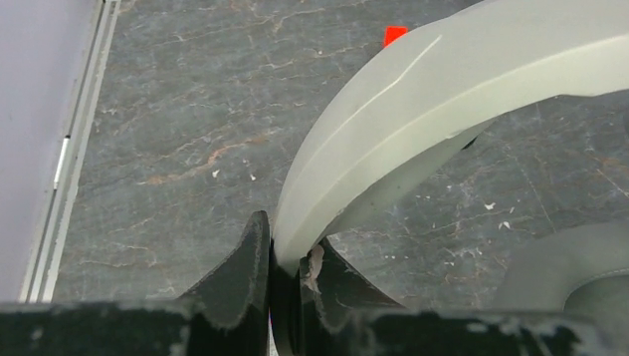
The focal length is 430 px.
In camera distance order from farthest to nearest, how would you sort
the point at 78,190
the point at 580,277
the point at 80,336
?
1. the point at 78,190
2. the point at 580,277
3. the point at 80,336

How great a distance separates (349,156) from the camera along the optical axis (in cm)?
8.9

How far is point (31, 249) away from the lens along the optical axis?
0.544m

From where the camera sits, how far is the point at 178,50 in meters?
0.581

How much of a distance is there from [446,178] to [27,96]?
1.783 feet

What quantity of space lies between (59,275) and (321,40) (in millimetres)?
439

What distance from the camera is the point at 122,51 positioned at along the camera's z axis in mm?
591

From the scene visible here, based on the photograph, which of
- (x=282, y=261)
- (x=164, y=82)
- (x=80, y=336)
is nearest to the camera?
(x=80, y=336)

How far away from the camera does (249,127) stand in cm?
53.4

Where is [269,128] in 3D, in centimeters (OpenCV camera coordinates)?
(-5.7, -6.2, 53.1)

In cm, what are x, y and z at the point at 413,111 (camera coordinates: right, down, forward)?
(1.8, -1.2, 8.0)

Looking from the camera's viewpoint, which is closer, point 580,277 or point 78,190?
point 580,277

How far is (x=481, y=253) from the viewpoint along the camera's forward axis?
462mm

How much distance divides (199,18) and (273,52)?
0.126 metres

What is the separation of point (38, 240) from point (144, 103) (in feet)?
0.747

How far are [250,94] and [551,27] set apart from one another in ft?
1.635

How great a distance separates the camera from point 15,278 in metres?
0.539

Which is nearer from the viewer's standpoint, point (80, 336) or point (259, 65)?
point (80, 336)

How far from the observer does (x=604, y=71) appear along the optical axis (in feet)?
0.229

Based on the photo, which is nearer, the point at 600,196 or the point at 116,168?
the point at 600,196

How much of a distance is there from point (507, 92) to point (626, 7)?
0.022m

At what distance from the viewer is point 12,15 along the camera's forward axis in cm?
51.6

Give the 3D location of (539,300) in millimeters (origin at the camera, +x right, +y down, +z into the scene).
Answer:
(95, 52, 187)
